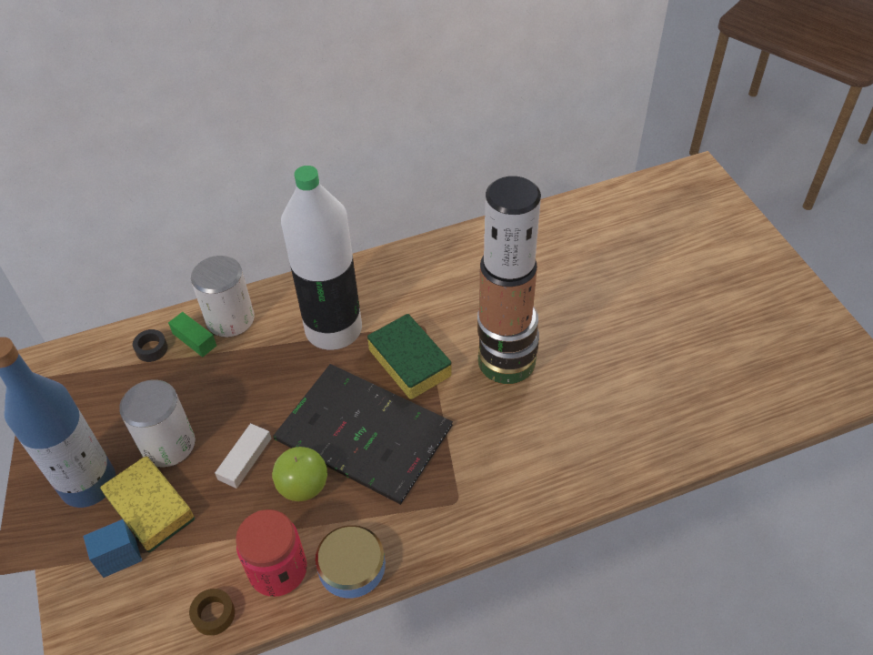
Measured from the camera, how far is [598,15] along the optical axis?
158.5cm

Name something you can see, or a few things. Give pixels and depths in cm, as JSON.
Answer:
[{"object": "block", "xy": [243, 456], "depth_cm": 122.1}, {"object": "sponge", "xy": [409, 356], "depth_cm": 130.3}]

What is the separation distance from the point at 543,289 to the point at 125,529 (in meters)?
0.703

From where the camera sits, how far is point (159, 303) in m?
1.711

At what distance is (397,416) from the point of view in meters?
1.269

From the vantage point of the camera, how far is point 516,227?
1073 millimetres

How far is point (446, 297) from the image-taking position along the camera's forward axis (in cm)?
141.7

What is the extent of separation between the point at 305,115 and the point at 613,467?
770mm

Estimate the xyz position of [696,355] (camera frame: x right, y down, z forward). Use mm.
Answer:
(384, 41, 1336)

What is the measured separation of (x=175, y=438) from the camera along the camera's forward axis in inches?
47.11

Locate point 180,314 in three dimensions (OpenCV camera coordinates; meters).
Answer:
(-0.389, -0.020, 1.370)

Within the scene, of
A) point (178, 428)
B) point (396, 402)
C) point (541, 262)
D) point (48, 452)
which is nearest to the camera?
point (48, 452)

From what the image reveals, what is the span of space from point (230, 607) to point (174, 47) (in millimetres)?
805

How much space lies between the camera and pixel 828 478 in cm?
209.7

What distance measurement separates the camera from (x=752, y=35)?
241.6cm

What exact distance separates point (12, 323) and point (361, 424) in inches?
62.41

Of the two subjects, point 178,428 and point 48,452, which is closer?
point 48,452

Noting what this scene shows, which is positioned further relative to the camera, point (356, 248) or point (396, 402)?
point (356, 248)
